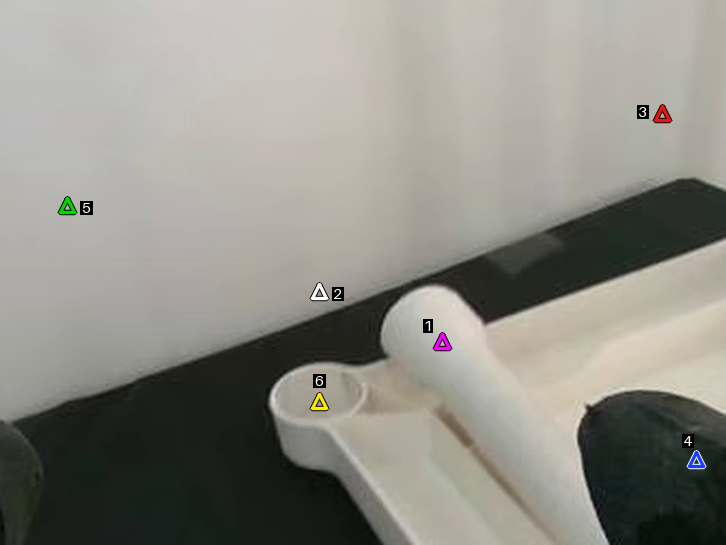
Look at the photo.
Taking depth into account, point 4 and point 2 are 62.9 cm apart.
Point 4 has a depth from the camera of 8.0 cm.
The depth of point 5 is 58.4 cm.
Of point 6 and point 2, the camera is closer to point 6.
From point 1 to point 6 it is 10.2 cm.
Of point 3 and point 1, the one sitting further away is point 3.
